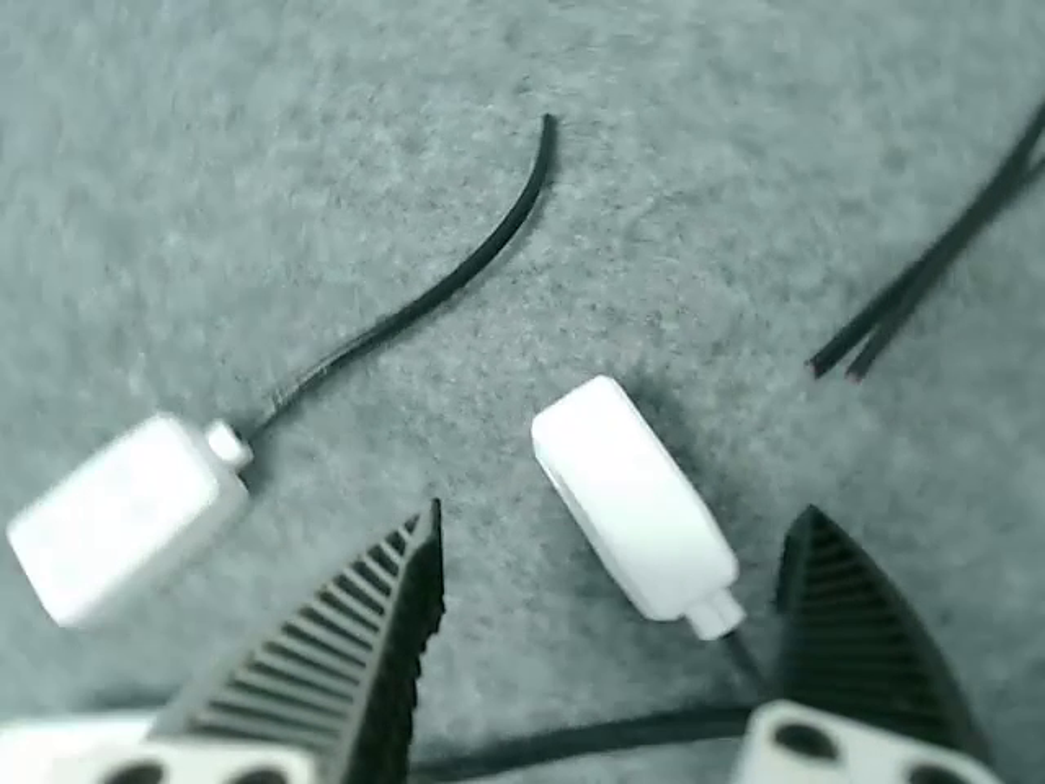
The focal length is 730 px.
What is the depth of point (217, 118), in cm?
24.6
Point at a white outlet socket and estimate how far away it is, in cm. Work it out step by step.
Position in the image: (635, 498)
Edges: (563, 398), (723, 637)
Span in the image = sqrt((723 - 563)^2 + (637 - 398)^2) = 288 px
Actual span ≈ 5.9 cm
Depth = focal length * actual span / span in the image = 730 * 5.9 / 288 = 15.0 cm
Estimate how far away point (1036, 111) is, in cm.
19.1
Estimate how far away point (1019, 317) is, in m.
0.18
